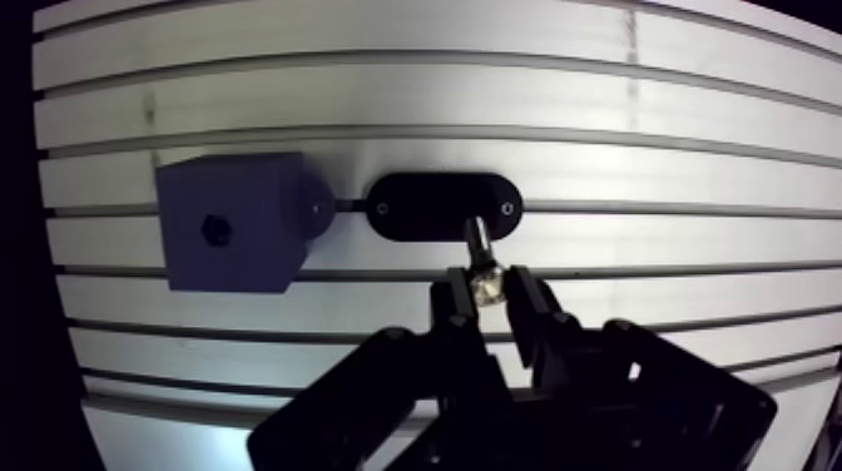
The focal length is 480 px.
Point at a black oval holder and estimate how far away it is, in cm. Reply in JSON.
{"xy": [442, 206], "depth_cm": 31.3}
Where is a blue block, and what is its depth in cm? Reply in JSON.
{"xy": [238, 223], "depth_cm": 25.6}
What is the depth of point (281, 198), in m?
0.258
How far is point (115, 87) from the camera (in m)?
0.302
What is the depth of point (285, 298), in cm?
34.3
